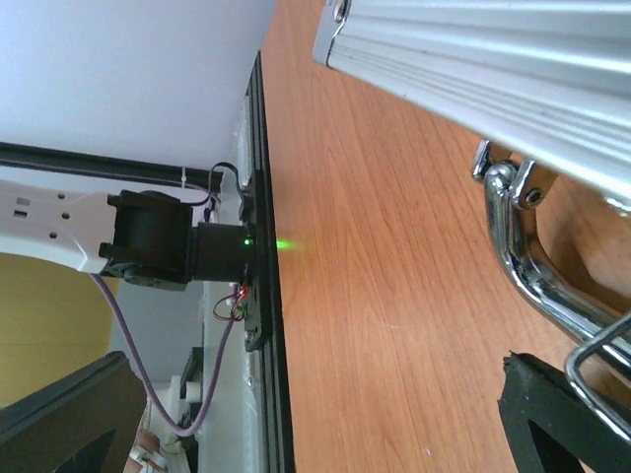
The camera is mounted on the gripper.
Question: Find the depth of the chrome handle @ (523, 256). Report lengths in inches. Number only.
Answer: 4

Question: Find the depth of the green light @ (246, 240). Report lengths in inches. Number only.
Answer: 16

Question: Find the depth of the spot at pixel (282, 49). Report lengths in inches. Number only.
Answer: 16

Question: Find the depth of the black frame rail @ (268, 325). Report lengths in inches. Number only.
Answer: 14

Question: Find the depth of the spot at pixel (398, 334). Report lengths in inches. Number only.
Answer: 7

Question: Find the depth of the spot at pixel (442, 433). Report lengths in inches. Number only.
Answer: 5

